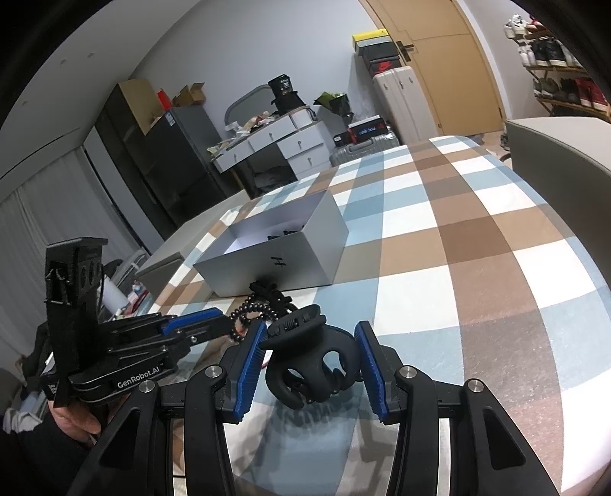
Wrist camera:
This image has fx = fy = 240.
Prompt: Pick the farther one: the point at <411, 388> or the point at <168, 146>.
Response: point at <168, 146>

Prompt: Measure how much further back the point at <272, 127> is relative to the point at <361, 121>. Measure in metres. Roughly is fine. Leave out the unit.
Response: 0.3

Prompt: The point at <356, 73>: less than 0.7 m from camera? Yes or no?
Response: No.

